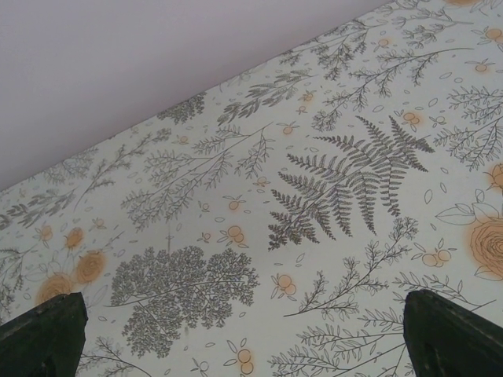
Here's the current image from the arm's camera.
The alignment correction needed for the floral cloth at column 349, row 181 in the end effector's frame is 9 cm to the right and 4 cm down.
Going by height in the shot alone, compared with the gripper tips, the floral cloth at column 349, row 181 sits higher.
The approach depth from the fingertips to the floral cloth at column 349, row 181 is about 19 cm.
